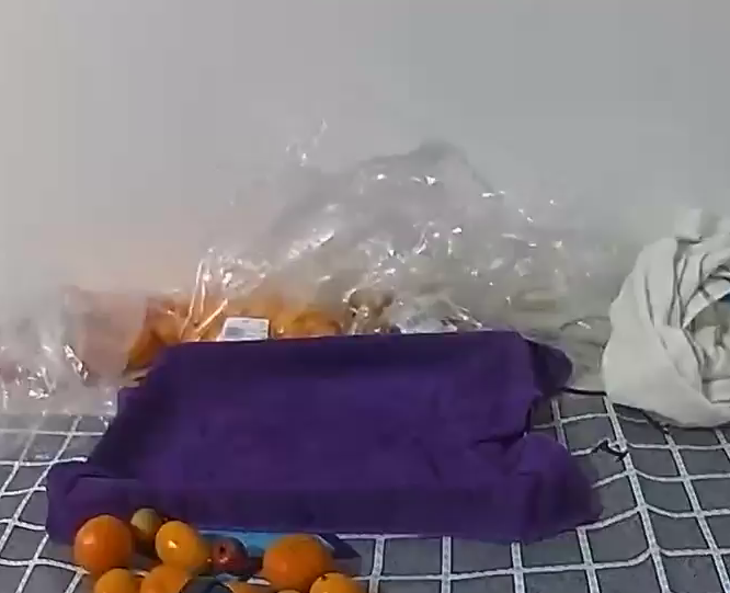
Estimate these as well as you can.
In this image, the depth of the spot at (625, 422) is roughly 48.5 cm.
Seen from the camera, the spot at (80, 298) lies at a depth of 67.6 cm.
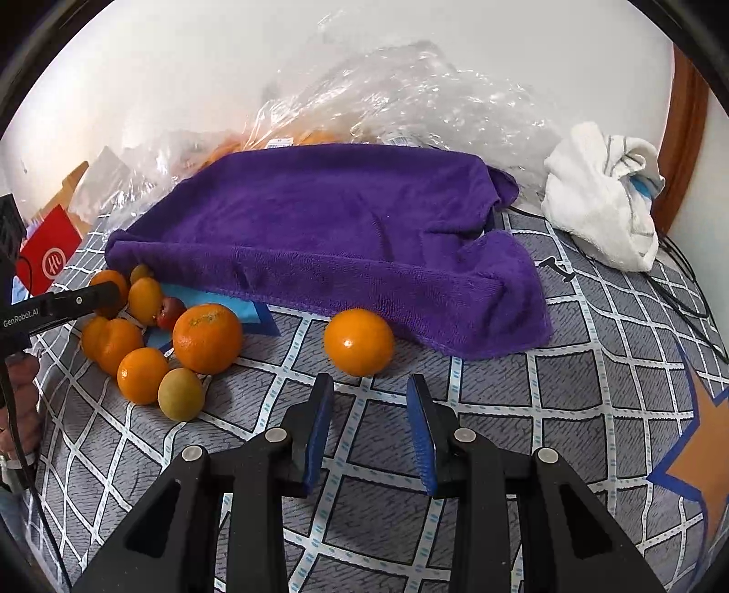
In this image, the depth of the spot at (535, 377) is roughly 12.4 cm.
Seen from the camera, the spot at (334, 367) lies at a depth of 13.8 cm.
